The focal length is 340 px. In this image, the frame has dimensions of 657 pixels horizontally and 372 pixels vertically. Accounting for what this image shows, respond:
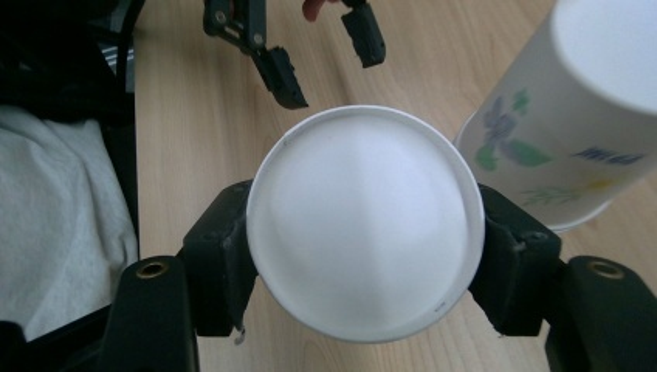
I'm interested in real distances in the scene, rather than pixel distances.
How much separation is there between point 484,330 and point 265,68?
0.735 feet

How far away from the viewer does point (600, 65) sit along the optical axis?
88mm

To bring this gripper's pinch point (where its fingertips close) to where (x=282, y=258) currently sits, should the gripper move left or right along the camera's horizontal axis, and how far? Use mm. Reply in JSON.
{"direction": "left", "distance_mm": 19}

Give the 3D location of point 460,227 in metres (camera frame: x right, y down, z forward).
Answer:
(0.031, 0.010, 0.078)

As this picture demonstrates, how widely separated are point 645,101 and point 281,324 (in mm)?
235

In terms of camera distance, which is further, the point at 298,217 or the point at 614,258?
the point at 614,258

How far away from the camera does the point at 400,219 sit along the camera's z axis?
79 mm

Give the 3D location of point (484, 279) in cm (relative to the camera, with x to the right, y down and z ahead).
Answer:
(3.8, 2.3, 8.1)

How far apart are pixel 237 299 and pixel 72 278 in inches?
9.82

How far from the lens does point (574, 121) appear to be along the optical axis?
0.317 feet

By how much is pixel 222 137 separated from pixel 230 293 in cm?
25.9

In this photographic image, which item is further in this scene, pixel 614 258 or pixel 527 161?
pixel 614 258

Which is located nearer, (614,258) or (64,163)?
(614,258)

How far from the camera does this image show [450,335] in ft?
0.76

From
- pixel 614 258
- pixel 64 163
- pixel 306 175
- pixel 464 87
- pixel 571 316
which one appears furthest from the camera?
pixel 64 163

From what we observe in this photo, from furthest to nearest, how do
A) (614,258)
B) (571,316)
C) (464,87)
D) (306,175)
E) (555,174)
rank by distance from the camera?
(464,87) > (614,258) > (555,174) > (306,175) > (571,316)

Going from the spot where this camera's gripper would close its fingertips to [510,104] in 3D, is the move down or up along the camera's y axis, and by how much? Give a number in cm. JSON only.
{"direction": "up", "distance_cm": 3.5}

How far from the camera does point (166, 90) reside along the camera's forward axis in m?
0.34

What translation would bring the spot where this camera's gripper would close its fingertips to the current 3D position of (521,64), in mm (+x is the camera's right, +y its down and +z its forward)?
(56, -47, 0)

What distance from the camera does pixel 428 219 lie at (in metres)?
0.08

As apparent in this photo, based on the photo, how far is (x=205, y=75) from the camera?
33.8cm

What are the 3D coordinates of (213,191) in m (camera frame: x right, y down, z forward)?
(-0.100, 0.005, 0.292)

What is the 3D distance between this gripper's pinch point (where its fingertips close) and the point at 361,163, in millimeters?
33

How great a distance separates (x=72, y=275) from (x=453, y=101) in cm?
33.6

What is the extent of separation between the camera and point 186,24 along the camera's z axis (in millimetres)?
365

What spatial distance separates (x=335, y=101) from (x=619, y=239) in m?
0.24

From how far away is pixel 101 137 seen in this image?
1.175ft
